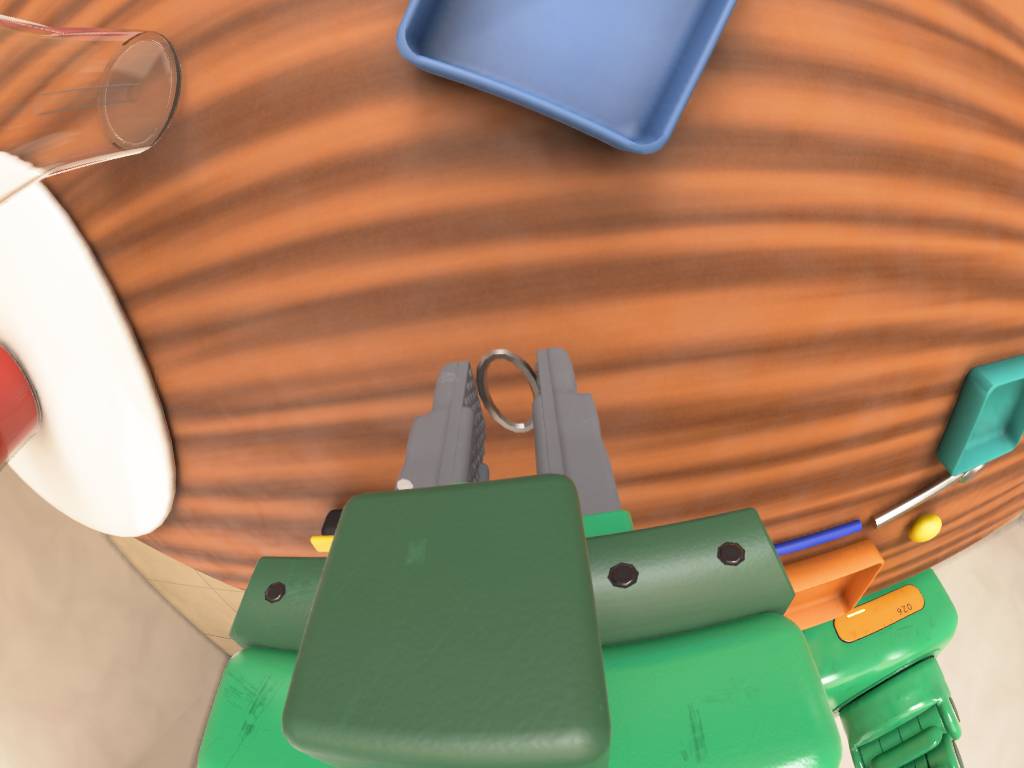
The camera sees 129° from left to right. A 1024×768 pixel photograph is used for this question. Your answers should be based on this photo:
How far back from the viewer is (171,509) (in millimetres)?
318

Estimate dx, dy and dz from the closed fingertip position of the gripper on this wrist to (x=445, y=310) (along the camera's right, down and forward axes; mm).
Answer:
(-32, -39, 66)

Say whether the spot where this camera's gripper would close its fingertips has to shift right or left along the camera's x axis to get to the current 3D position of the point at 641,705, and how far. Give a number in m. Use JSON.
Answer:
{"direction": "right", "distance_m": 0.017}

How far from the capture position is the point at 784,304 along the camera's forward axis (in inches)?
8.66

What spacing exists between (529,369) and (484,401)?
0.02 metres

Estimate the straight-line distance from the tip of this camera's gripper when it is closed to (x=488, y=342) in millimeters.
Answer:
80

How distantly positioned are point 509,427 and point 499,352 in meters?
0.03

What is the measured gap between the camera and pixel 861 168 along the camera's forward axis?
17.5cm

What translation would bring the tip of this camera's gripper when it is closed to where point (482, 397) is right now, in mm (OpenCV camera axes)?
(-9, 3, -3)

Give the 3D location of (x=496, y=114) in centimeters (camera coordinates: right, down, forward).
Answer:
(-0.7, -11.7, 17.4)

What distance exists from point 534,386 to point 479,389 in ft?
0.06

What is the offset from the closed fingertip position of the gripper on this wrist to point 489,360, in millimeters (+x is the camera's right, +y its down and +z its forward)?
(-6, -9, -11)

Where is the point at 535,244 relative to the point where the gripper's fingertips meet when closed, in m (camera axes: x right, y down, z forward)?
(0.012, -0.067, 0.048)

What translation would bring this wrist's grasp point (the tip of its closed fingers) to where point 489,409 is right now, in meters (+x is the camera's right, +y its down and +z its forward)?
(-0.007, 0.007, 0.000)

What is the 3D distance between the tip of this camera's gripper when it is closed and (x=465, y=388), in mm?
25

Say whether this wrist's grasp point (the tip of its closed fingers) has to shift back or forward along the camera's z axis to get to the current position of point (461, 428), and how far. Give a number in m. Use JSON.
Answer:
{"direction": "back", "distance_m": 0.038}

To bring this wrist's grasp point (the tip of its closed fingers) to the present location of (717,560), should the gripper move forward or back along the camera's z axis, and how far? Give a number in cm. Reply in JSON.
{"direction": "back", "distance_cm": 9.6}

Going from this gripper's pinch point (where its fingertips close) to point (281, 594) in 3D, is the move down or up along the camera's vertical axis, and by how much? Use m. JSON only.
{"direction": "down", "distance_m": 0.036}

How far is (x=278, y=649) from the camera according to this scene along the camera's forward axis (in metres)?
0.06

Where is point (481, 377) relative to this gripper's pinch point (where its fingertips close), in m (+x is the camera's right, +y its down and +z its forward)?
(-0.009, -0.004, -0.007)
